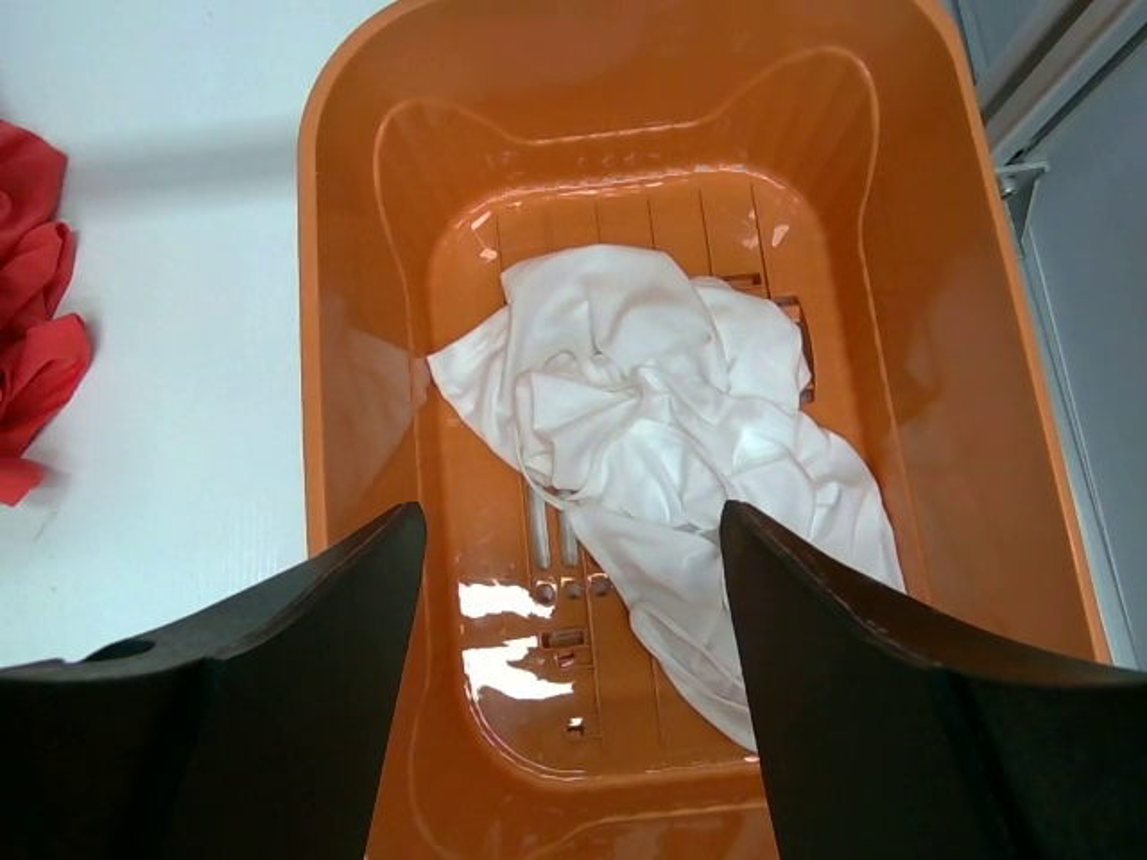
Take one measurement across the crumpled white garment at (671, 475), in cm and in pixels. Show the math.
True size ≈ 15.9 cm
Opposite edges: (585, 545), (807, 368)
Size in the image = √((807 - 585)² + (545 - 368)²) = 284 px
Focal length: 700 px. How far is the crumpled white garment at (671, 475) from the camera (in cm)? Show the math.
Distance = focal length · true size / size in the image = 700 · 15.9 / 284 = 39.2 cm
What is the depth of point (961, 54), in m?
0.28
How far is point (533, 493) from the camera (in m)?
0.41
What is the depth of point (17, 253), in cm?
44.6
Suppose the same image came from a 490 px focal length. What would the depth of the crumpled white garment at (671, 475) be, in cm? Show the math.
Distance = focal length · true size / size in the image = 490 · 15.9 / 284 = 27.4 cm
